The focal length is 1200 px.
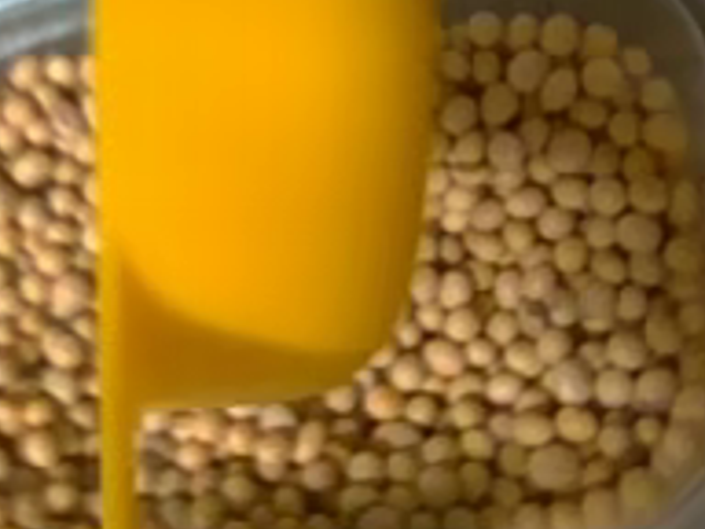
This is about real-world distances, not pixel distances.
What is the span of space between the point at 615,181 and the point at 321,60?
115mm

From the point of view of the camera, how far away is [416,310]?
0.22 meters

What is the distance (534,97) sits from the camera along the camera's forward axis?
21.7 cm

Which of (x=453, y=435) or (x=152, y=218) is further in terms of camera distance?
(x=453, y=435)

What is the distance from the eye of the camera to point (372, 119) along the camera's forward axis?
4.29 inches

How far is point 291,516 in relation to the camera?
0.668 ft

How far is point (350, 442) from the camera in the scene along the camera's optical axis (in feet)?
0.69

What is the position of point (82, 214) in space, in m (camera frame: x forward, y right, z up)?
(0.223, -0.051, 0.010)

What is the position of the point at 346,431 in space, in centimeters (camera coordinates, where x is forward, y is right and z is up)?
(21.1, -0.1, -2.9)

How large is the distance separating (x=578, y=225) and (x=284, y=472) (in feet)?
0.22

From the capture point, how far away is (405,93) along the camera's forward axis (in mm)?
111

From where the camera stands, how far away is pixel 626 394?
205 millimetres

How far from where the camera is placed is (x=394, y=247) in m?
0.11

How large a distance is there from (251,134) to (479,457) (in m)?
0.12

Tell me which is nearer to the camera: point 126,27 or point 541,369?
point 126,27

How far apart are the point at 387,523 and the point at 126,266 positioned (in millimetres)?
109

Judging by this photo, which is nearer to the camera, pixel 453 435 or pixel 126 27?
pixel 126 27

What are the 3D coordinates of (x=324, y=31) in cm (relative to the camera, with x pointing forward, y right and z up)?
(10.7, -0.3, 2.0)

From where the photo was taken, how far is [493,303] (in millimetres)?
218

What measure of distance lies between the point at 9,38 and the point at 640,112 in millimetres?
111

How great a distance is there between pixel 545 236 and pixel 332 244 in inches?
4.50
